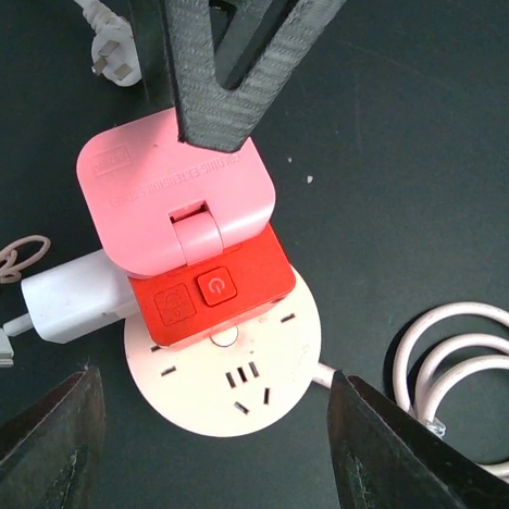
In the camera view, is neither 'the gripper is left of the plug' nor 'the plug is right of the gripper' false? no
Making a collage where they overlap and the real depth order is kept, which of the white charger or the plug goes behind? the plug
An arrow drawn on the photo from the round white socket to the plug points which way horizontally, right or left? left
Would a line sliding down from the top of the photo reach the round white socket before the white charger? no
Seen from behind a backlit sign showing this photo, does the white charger appear to the right or left of the round white socket? right
Nudging the white charger sideways with fingers on its right side in the camera's view: toward the gripper or away from the gripper? away from the gripper
